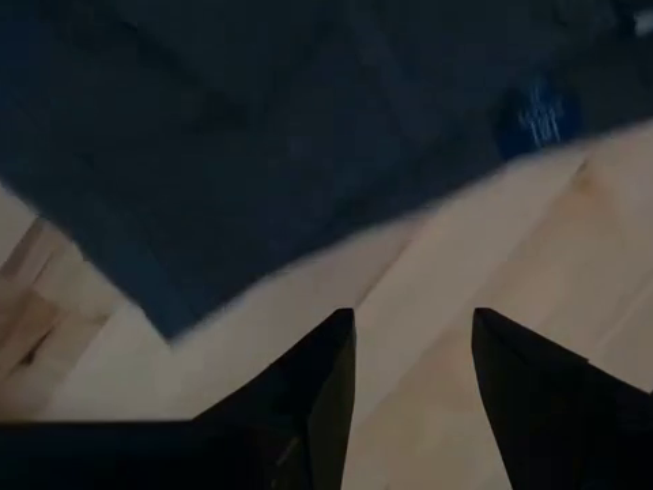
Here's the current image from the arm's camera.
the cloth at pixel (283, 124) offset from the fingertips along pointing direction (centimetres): 9.5
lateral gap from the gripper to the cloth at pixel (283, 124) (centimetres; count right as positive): -5.1
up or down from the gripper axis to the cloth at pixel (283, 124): up
